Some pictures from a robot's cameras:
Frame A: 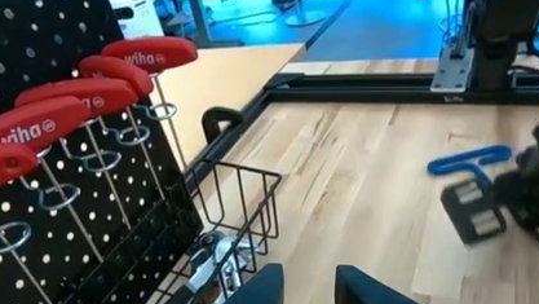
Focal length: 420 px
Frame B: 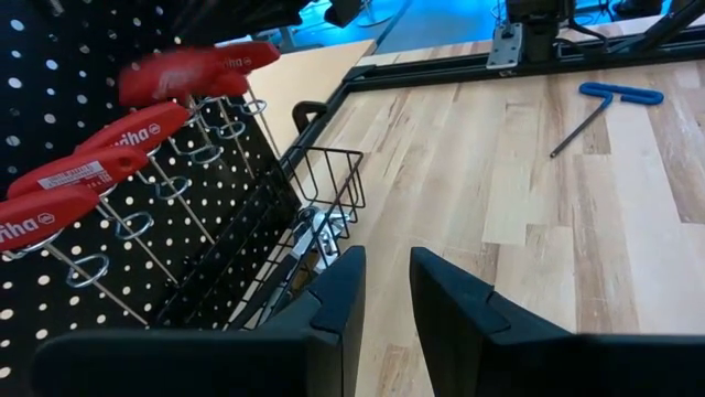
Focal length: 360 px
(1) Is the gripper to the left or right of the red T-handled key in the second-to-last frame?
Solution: right
